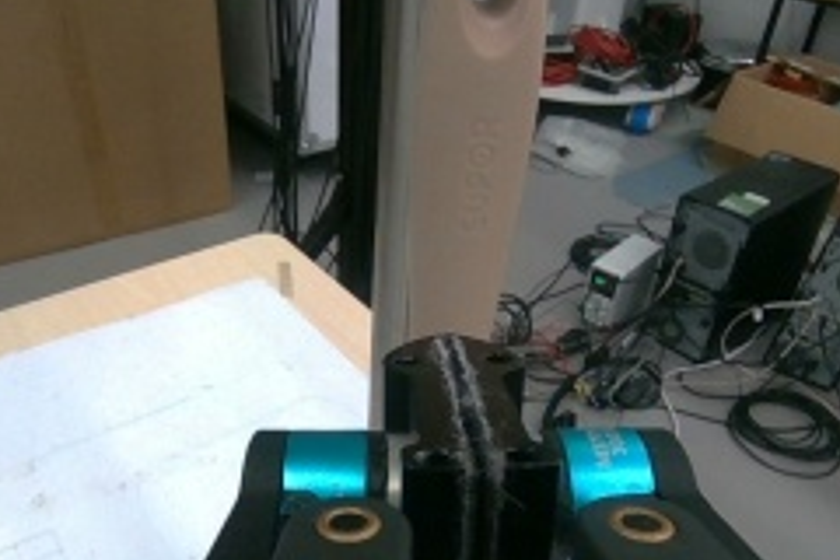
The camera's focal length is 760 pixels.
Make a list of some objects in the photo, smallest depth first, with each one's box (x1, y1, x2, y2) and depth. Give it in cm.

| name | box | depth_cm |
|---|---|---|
| white power adapter box | [581, 234, 662, 329] | 166.7 |
| white desk | [539, 74, 700, 108] | 261.9 |

